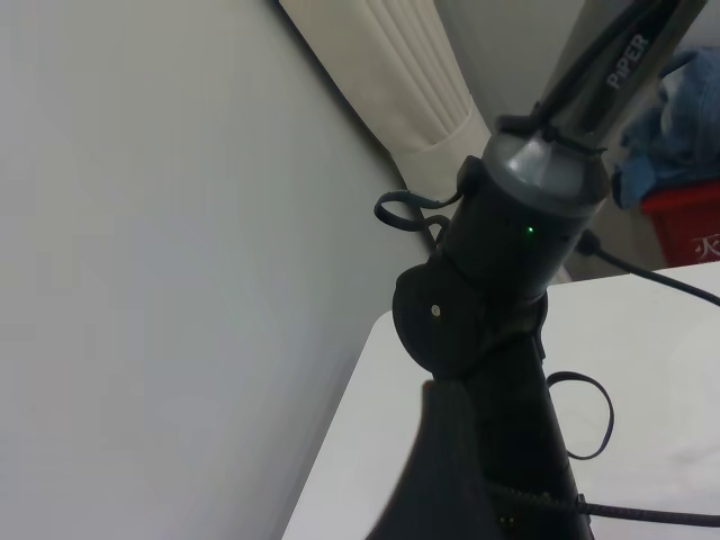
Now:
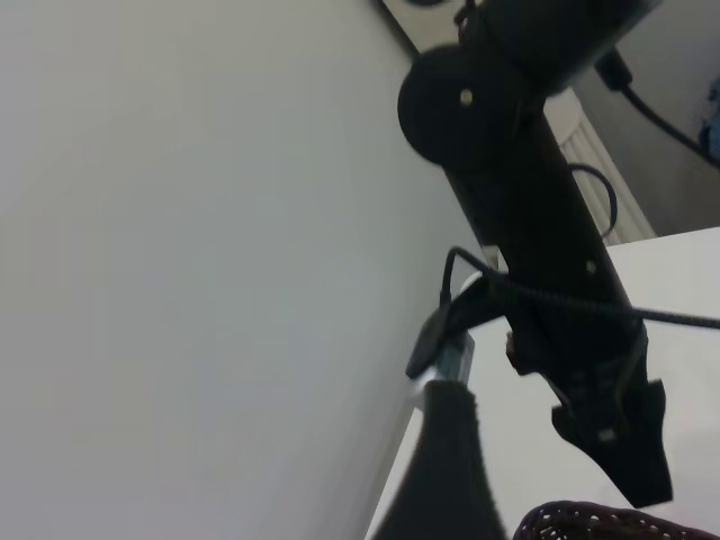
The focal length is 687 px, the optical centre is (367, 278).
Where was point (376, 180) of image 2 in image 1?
[291, 218]
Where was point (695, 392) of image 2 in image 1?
[606, 449]
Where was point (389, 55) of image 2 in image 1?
[308, 90]
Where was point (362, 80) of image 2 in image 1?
[278, 115]
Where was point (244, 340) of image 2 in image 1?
[136, 391]
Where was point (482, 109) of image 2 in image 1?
moved
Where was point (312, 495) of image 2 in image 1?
out of view
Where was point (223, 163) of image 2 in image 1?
[117, 199]
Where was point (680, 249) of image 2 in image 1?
[592, 298]
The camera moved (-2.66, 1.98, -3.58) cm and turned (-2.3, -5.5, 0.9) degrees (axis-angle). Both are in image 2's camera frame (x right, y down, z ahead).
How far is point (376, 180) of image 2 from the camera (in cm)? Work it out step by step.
In image 1: (291, 218)
Lens distortion: small
Without the rotation = (291, 218) rotated by (2.3, 5.5, -0.9) degrees = (356, 191)
Parallax in x = 356 - 376 = -20 px
Pixels from centre = 356 - 367 = -11 px
Depth = (focal length * move right - pixels from centre * move ahead) / parallax = (687 * (-2.66) - (-11) * (-3.58)) / (-20) = (-1827.42 - 39.38) / (-20) = -1866.8 / (-20) = 93.3 cm
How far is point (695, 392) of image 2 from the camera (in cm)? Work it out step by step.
In image 1: (606, 449)
Lens distortion: small
Without the rotation = (606, 449) rotated by (2.3, 5.5, -0.9) degrees = (683, 422)
Parallax in y = 422 - 392 = 30 px
Pixels from centre = 422 - 278 = 144 px
Depth = (focal length * move down - pixels from centre * move ahead) / parallax = (687 * 1.98 - 144 * (-3.58)) / 30 = (1360.26 - (-515.52)) / 30 = 1875.78 / 30 = 62.5 cm
